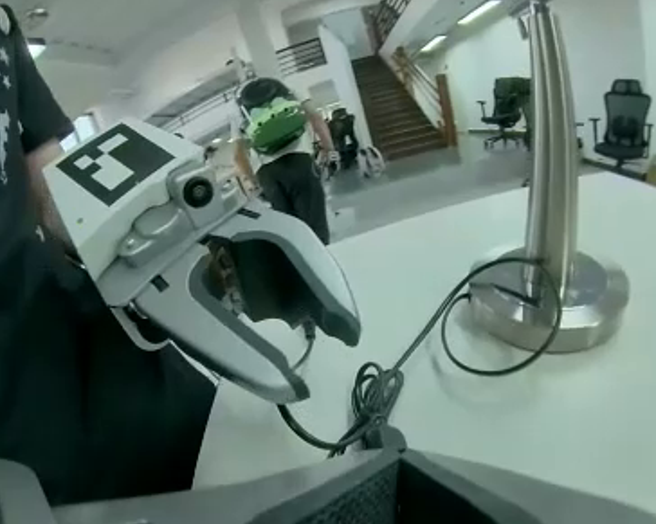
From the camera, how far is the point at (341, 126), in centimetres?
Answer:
The point at (341, 126) sits about 411.8 centimetres away.
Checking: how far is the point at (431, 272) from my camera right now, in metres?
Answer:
It's 0.320 metres away.
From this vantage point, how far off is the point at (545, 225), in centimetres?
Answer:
Somewhere near 16.1 centimetres.
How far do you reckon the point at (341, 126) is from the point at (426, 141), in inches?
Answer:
Around 55.9 inches, point to point.
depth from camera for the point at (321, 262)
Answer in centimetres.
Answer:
Approximately 15.1 centimetres.
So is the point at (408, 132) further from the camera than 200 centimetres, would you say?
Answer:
Yes
